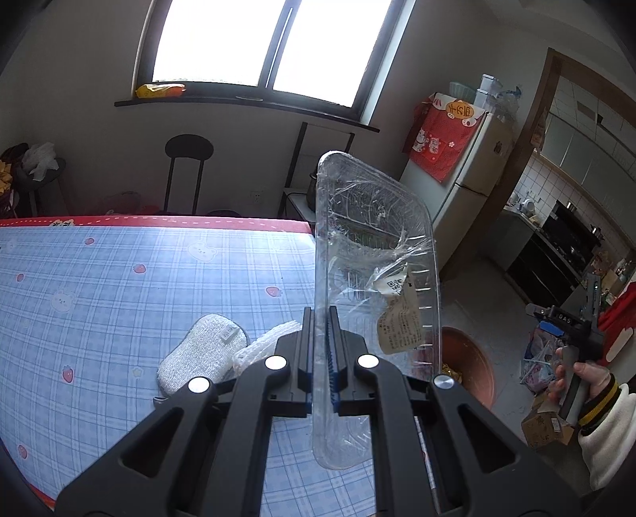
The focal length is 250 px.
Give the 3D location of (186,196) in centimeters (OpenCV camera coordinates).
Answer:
(-74.9, -33.5, 121.6)

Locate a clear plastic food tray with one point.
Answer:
[378, 254]

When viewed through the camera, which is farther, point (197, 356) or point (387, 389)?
point (197, 356)

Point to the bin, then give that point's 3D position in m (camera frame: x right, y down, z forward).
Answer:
(469, 365), at (0.398, 0.290, 0.508)

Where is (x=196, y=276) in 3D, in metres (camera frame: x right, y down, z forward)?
(-0.225, 0.038, 0.412)

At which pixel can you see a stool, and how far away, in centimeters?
(189, 147), 90.5 centimeters

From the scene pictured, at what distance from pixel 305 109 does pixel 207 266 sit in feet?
3.667

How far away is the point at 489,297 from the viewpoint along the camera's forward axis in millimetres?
2039

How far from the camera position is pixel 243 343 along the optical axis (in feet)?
1.088

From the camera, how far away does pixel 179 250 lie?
1.457ft

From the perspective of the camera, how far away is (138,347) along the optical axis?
0.273 meters

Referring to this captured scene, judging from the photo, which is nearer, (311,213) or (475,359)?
(475,359)

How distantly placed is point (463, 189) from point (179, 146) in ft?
5.036

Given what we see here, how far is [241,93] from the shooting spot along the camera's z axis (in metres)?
1.071

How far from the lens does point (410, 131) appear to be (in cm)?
145.0

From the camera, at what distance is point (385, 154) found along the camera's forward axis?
1.601 metres

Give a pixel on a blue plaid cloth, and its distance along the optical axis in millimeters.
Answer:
(119, 286), 329 millimeters

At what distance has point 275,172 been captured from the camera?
4.588 feet

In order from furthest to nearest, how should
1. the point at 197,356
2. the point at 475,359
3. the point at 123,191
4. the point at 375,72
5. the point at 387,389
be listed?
the point at 375,72 > the point at 123,191 > the point at 475,359 > the point at 197,356 > the point at 387,389

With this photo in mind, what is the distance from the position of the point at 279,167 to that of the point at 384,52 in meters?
1.081

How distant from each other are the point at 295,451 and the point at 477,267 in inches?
113.56
